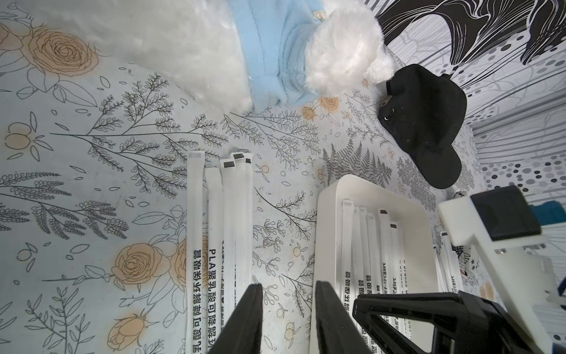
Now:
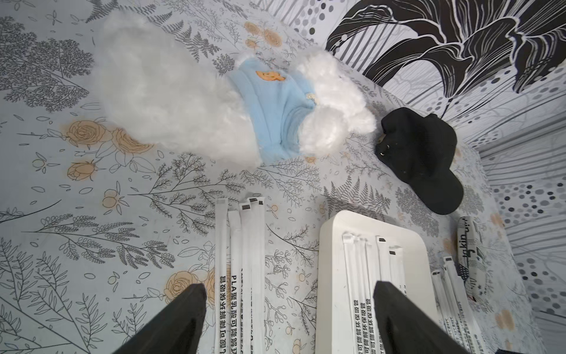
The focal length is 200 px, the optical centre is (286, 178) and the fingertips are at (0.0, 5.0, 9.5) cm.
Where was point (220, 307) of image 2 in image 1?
[194, 289]
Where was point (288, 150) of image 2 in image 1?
[287, 87]
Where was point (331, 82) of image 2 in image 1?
[346, 3]
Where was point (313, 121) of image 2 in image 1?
[331, 32]
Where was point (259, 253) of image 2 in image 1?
[245, 222]
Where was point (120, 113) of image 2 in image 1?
out of view
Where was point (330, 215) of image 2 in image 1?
[329, 181]
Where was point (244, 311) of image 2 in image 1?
[225, 293]
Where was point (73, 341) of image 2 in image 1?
out of view
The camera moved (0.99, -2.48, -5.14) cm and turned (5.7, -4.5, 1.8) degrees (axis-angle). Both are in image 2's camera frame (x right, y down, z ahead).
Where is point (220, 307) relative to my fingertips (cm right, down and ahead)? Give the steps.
In image 1: (194, 289)
Lens distortion: small
Without the rotation = (194, 289) rotated by (-5.7, 4.5, -1.8) degrees = (211, 315)
Parallax in x = 211 - 220 = -9 px, too small to triangulate
Depth by eye ≈ 20.0 cm
Right of the camera ≈ -6.6 cm
Down from the camera ≈ 12.2 cm
From the fingertips = (right, down, depth) - fingertips = (-6.6, 12.2, 20.0) - (0.0, 5.0, 9.5) = (-6.6, 7.2, 10.5) cm
Between the fingers? no
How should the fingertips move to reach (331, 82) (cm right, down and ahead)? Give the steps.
In image 1: (346, 3)
Lens distortion: small
Without the rotation = (346, 3) rotated by (-5.7, 4.5, -1.8) degrees = (353, 30)
Parallax in y = 30 - 82 = -52 px
Pixels from centre = 30 - 178 = -148 px
Depth = (focal length × move down - pixels from centre × move ahead) / parallax = (200 × (-2.48) - (-148) × (-5.14)) / (-52) = (-496 - 760.72) / (-52) = -1256.72 / (-52) = 24.2 cm
Right of the camera ≈ 5.5 cm
Down from the camera ≈ -10.8 cm
From the fingertips = (right, down, depth) - fingertips = (5.5, -10.8, 24.2) - (0.0, 5.0, 9.5) = (5.5, -15.8, 14.7) cm
Between the fingers? no
